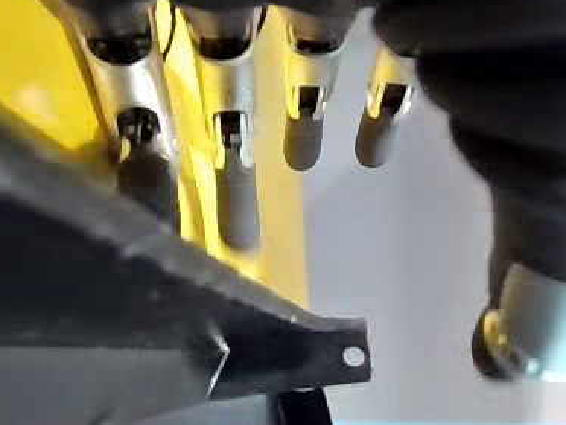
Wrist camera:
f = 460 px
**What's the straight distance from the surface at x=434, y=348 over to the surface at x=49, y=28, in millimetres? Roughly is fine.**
about 584 mm

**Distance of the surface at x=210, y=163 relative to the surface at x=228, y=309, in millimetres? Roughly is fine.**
about 79 mm

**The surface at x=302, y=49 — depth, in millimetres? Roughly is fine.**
about 125 mm

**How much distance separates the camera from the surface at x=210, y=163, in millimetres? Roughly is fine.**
about 164 mm

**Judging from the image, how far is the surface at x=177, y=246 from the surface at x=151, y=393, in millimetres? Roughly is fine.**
about 46 mm

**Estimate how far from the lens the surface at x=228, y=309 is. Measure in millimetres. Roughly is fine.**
about 96 mm

